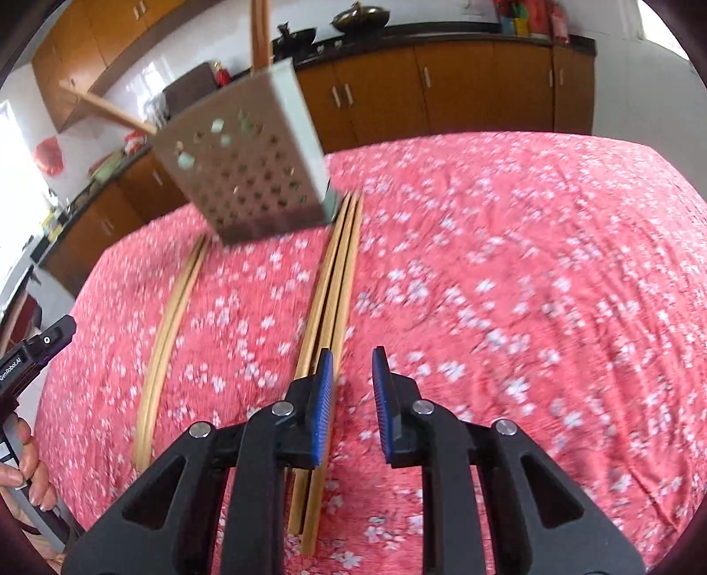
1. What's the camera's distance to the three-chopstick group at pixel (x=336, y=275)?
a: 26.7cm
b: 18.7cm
b
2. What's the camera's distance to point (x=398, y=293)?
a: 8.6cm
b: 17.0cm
b
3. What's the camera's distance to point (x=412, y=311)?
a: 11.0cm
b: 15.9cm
b
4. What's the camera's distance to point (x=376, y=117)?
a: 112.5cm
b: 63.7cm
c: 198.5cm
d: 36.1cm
a
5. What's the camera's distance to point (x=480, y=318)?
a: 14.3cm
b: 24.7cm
a
